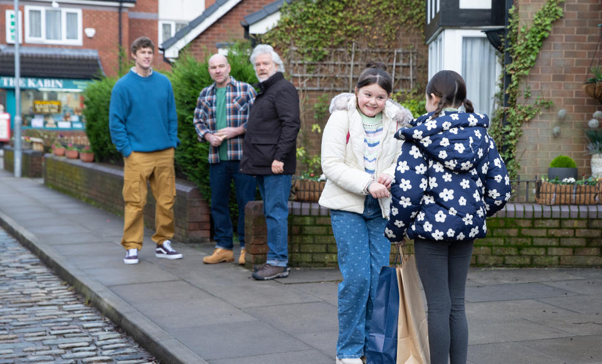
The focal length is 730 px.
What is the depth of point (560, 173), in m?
9.820
